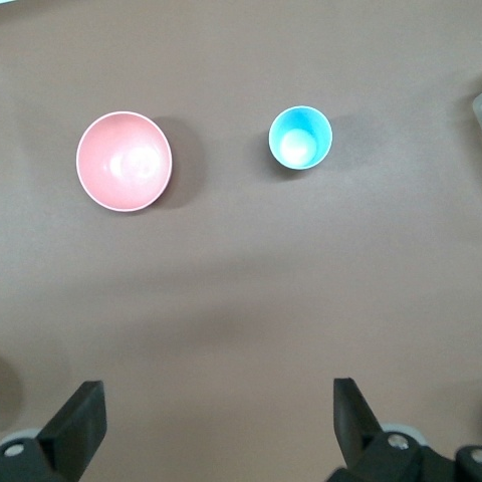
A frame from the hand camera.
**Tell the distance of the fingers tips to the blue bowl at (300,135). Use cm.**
roughly 44.3 centimeters

